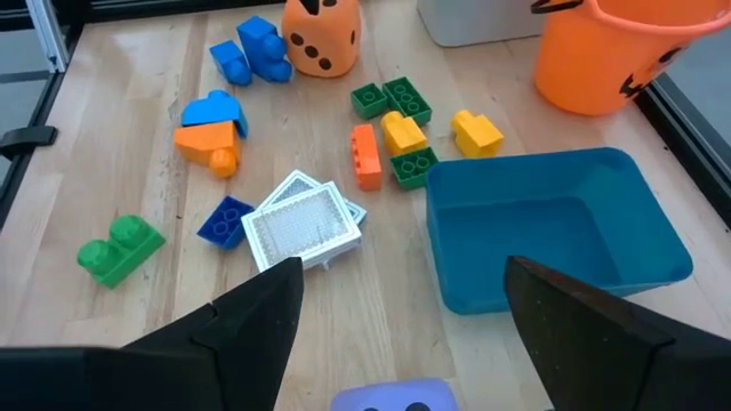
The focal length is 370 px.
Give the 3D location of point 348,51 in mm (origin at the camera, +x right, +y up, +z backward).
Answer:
(-22, 195, -458)

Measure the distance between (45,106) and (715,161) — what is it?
77.5cm

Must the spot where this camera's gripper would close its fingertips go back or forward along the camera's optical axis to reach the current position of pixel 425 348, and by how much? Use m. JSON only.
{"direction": "forward", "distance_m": 0.196}

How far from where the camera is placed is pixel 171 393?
0.154 feet

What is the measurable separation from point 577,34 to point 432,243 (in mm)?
245

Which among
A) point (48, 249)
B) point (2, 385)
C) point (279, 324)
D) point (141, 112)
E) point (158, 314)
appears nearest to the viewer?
point (2, 385)

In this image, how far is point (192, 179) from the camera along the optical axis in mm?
399

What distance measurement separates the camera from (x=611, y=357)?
65 mm

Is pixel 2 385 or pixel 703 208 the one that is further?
pixel 703 208

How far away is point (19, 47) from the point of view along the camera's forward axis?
1.720 ft

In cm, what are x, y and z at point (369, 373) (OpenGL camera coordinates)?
(0.2, -13.4, -29.6)

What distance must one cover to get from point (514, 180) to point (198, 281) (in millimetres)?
311

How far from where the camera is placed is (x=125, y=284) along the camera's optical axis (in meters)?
0.339

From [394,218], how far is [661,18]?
1.208 feet

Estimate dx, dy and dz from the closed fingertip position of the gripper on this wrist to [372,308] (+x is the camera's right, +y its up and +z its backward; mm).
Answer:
(-5, -70, -214)

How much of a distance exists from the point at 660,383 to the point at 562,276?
0.111 ft

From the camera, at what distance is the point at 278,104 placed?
45.5cm

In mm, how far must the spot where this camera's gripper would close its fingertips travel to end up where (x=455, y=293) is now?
203

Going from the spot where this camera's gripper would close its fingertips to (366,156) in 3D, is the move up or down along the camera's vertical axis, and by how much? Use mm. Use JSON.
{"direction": "up", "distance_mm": 70}

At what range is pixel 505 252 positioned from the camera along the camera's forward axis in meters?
0.348

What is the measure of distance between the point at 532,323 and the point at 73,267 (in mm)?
414

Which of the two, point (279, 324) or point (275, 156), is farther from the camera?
point (275, 156)

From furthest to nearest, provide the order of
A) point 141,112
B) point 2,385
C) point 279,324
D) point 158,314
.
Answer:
1. point 141,112
2. point 158,314
3. point 279,324
4. point 2,385

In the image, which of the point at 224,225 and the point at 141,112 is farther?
the point at 141,112

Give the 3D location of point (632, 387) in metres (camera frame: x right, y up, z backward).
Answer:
(0.044, -0.030, -0.061)

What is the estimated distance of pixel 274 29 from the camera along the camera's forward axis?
43.4 cm

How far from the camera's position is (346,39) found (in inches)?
17.44
